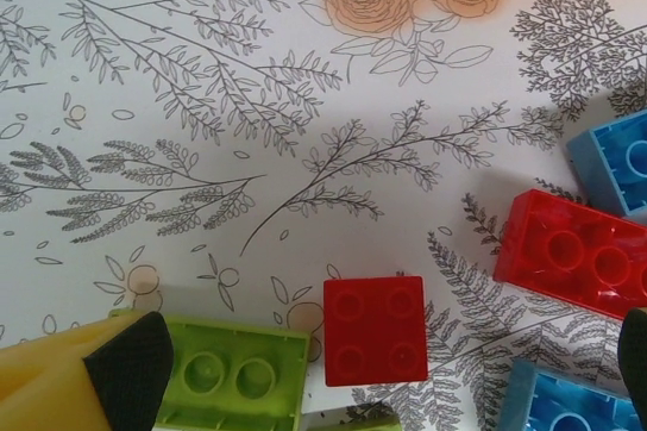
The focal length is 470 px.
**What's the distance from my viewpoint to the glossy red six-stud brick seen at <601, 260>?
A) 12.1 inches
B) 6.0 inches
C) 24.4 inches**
B

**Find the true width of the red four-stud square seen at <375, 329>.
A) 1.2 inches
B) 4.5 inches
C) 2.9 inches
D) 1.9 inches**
A

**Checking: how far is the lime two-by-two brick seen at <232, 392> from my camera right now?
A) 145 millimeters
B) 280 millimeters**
A

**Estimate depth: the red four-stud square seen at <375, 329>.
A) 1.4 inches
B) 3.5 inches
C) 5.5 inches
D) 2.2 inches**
C

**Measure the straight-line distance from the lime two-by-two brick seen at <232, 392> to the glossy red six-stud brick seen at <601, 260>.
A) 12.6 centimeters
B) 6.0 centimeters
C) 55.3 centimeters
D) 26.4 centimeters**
A

